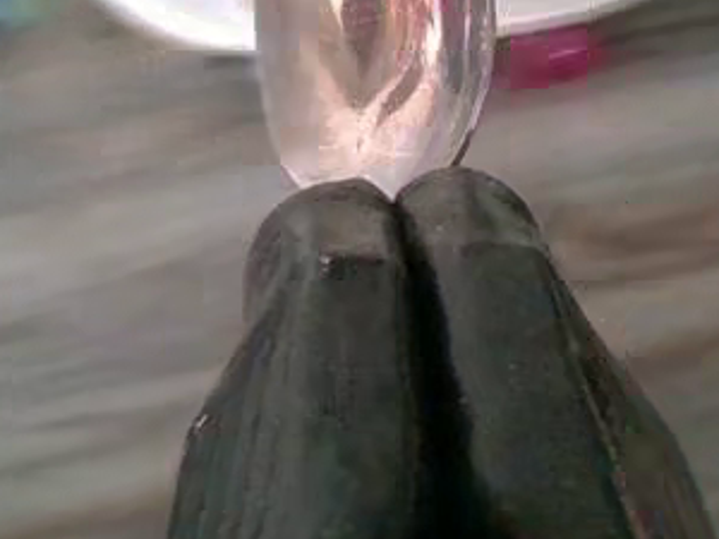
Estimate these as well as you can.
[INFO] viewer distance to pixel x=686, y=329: 0.248 m
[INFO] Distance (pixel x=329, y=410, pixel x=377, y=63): 0.076 m
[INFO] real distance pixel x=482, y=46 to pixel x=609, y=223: 0.168 m
